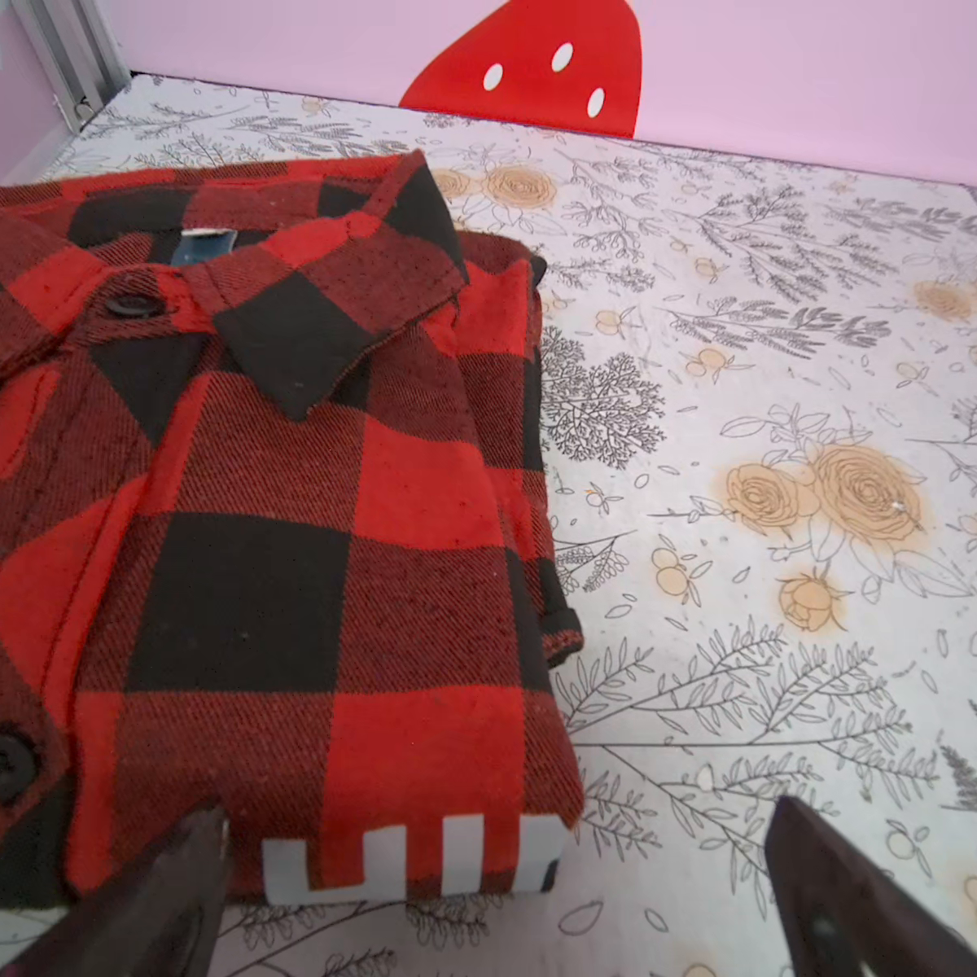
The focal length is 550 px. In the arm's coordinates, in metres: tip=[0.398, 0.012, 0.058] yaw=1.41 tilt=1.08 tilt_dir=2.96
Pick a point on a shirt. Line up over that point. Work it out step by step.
Shirt: at (148, 541)
Spot straight below the gripper: (500, 832)
Gap right in the picture: about -0.077 m
Gap up in the picture: about 0.051 m
Picture right, in the arm's axes = (cos(yaw), sin(yaw)) = (cos(1.41), sin(1.41)) = (0.160, 0.987)
Picture up, in the arm's axes = (-sin(yaw), cos(yaw)) = (-0.987, 0.160)
Move = gap right * picture right + gap up * picture up = -0.077 * (0.160, 0.987) + 0.051 * (-0.987, 0.160) = (-0.063, -0.068) m
Target = tip + move = (0.398, 0.012) + (-0.063, -0.068) = (0.335, -0.056) m
Length of the move = sqrt((-0.063)^2 + (-0.068)^2) = 0.093 m
Lined up before the move (within 0.02 m)? 0.093 >= 0.02, so no
